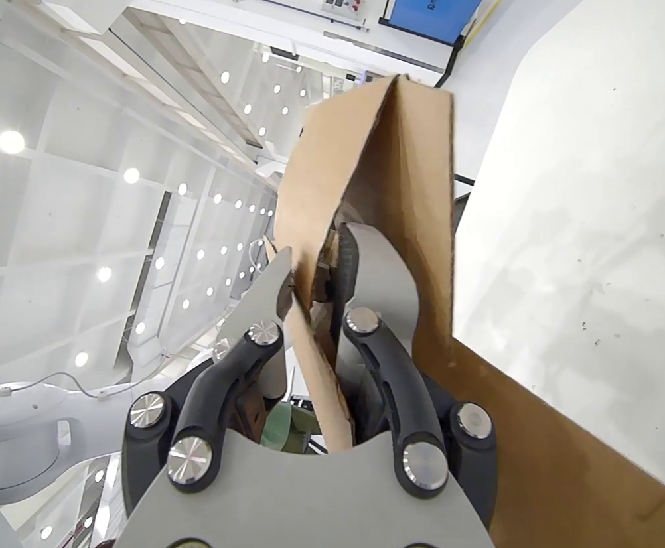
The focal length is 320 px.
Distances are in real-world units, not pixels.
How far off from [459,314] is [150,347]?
5857mm

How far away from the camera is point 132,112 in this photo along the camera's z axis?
149.19 inches

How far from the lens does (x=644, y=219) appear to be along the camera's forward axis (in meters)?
0.248

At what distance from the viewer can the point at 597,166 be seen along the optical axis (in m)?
0.312

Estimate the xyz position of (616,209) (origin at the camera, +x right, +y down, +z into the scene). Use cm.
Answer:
(25.8, -5.7, 27.9)

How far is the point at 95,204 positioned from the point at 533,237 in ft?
15.368

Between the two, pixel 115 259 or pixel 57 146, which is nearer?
pixel 57 146

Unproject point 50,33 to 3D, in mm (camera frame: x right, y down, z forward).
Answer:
(-2781, -2345, 2644)

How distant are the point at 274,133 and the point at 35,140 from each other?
380.7 cm

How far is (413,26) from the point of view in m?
3.348

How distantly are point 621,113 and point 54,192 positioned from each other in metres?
4.489

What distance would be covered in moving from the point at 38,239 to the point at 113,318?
161.7cm

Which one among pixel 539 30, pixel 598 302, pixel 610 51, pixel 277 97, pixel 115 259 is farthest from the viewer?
pixel 277 97

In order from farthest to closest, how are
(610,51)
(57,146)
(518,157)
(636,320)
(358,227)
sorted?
(57,146)
(518,157)
(610,51)
(636,320)
(358,227)

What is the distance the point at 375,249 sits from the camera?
0.109m

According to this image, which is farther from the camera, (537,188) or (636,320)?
(537,188)

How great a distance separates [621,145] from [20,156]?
4.286m

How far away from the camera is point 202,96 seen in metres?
4.676

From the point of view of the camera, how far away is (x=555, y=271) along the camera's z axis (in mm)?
340

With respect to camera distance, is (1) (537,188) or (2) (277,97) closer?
(1) (537,188)

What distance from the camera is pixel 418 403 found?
72 millimetres

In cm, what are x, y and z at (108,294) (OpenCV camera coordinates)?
(-311.6, 30.2, 429.0)

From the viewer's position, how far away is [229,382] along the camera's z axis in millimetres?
77
